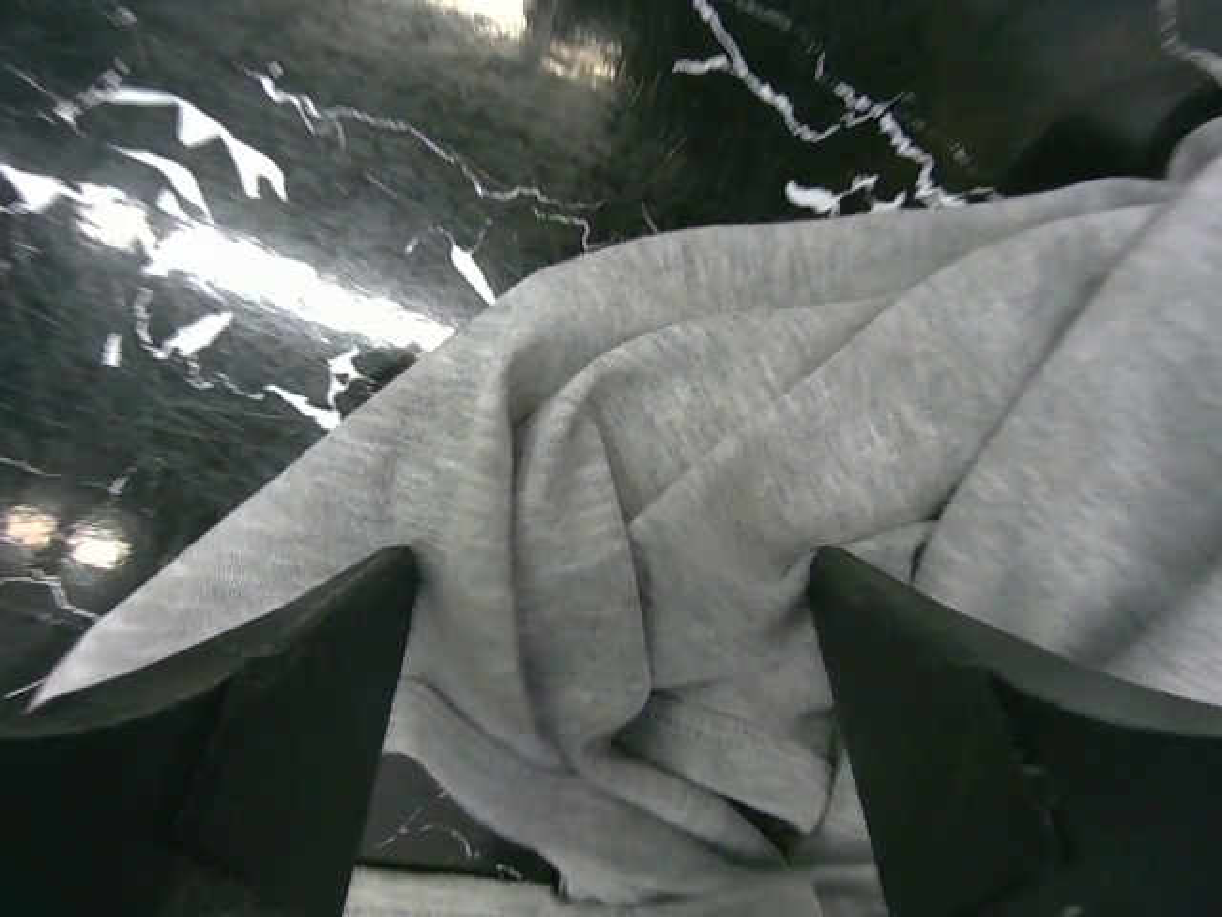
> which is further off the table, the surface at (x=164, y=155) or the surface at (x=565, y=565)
the surface at (x=565, y=565)
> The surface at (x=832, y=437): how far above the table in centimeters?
2.5 cm
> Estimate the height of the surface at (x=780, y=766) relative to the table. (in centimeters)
2.5 cm
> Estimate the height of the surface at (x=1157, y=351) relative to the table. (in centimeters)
3.4 cm
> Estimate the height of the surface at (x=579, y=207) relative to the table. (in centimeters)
0.0 cm
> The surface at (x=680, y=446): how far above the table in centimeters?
2.2 cm
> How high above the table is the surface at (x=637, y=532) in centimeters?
2.7 cm
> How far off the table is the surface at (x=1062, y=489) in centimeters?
3.1 cm
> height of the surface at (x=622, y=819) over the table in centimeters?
3.1 cm
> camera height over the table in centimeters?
15.4 cm
